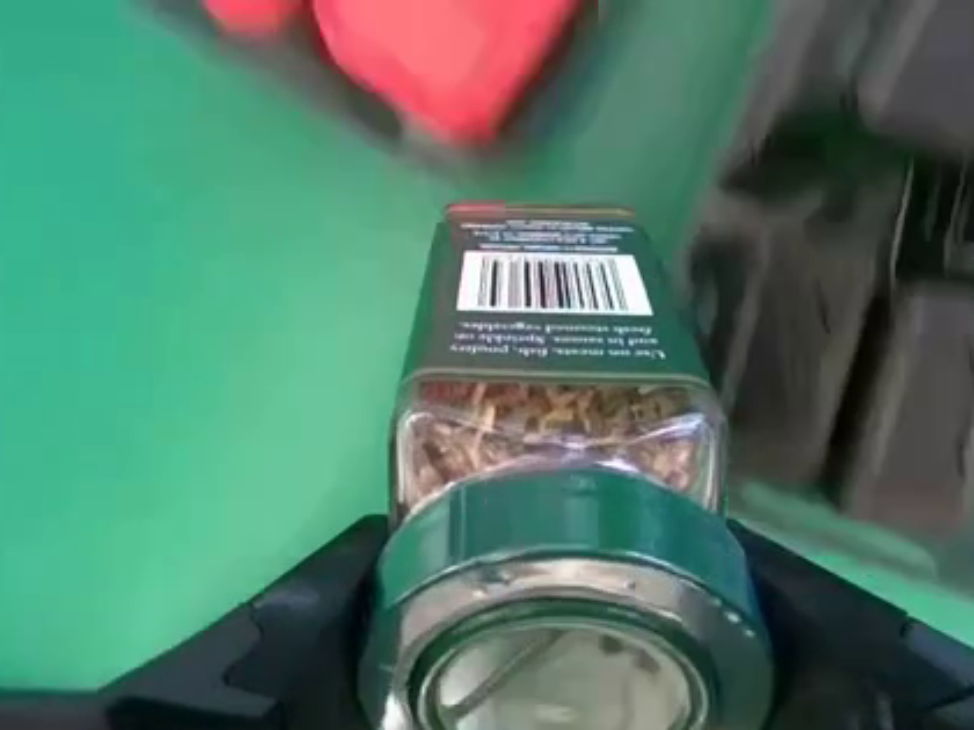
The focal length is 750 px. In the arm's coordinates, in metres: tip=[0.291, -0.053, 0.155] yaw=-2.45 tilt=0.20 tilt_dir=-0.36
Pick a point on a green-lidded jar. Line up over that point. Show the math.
Green-lidded jar: pixel (567, 687)
Spot straight below the gripper: (526, 557)
Gap right in the picture: about 0.005 m
Gap up in the picture: about -0.002 m
Picture right, in the arm's axes = (cos(yaw), sin(yaw)) = (cos(-2.45), sin(-2.45)) = (-0.770, -0.638)
Picture up, in the arm's axes = (-sin(yaw), cos(yaw)) = (0.638, -0.770)
Move = gap right * picture right + gap up * picture up = 0.005 * (-0.770, -0.638) + (-0.002) * (0.638, -0.770) = (-0.005, -0.002) m
New position = tip + move = (0.291, -0.053) + (-0.005, -0.002) = (0.286, -0.055) m
Distance to move = sqrt((-0.005)^2 + (-0.002)^2) = 0.005 m
Lined up before moving (within 0.02 m)? 0.005 < 0.02, so yes
